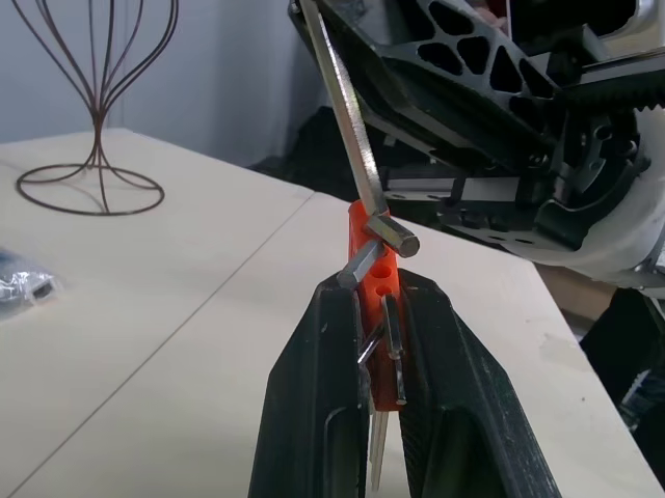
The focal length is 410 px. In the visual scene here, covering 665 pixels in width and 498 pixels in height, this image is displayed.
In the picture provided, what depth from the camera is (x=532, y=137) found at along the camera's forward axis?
0.329 ft

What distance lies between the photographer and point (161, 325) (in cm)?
31.7

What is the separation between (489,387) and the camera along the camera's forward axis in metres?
0.064

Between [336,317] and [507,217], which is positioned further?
[507,217]

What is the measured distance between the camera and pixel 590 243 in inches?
5.03

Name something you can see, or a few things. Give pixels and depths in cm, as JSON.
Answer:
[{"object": "hex key holder", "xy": [382, 284], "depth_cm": 8.4}, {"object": "small plastic packet", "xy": [20, 286], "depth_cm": 28.8}]

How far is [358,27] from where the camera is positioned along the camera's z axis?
0.252ft

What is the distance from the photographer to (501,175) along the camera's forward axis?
0.374ft

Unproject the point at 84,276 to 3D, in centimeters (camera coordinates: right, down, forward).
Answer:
(-21.2, 2.1, 34.3)

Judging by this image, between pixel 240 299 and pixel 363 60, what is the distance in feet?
1.042

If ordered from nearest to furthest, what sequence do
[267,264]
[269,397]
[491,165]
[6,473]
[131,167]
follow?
[269,397]
[491,165]
[6,473]
[267,264]
[131,167]

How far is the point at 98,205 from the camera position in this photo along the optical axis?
18.01 inches

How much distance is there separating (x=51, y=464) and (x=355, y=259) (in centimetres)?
22.1

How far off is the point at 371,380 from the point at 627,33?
12.9cm

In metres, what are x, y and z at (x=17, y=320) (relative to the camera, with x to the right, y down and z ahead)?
(-0.223, 0.048, 0.283)

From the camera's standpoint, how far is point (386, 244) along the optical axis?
0.290 ft

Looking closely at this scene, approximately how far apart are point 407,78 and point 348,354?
0.178ft
